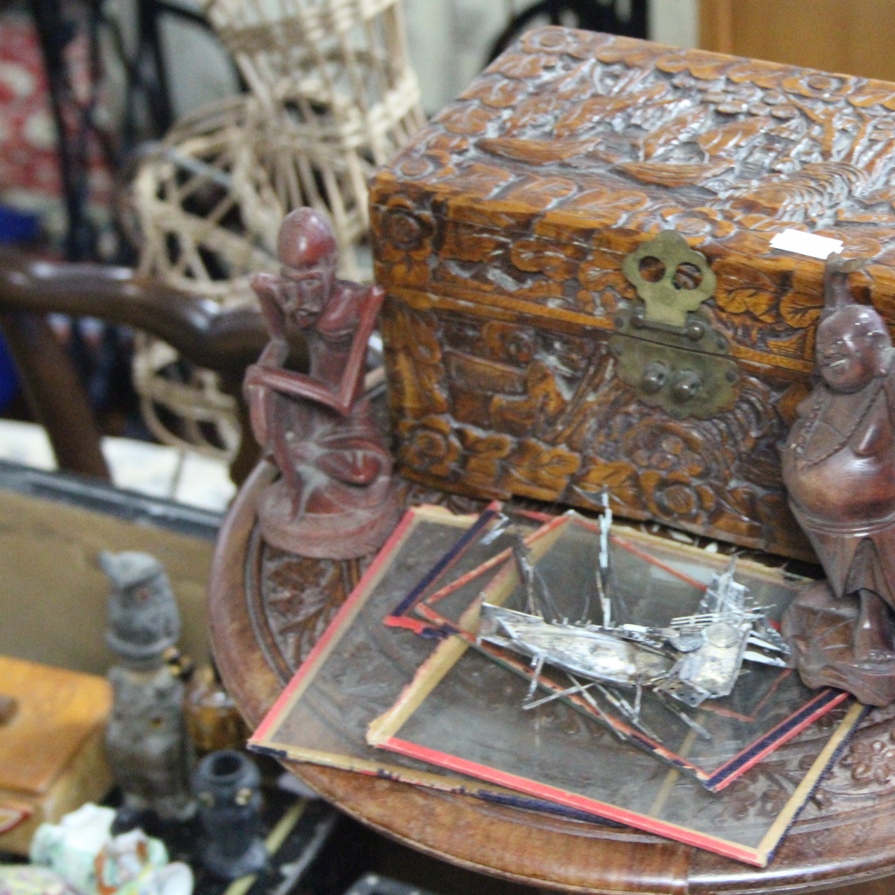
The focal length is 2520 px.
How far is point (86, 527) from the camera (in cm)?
170.4
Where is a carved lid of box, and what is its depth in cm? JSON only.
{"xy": [734, 187], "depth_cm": 129.3}
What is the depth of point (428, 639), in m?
1.27
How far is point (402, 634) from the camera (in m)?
1.27
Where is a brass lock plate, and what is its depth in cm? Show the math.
Pixel: (673, 335)
Edge pixels: (651, 239), (690, 416)
Span in the image = √((690 − 651)² + (416 − 239)²) = 181 px
Physical span ≈ 9.2 cm
Depth = focal length × physical span / span in the image = 2520 × 9.2 / 181 = 128.1 cm
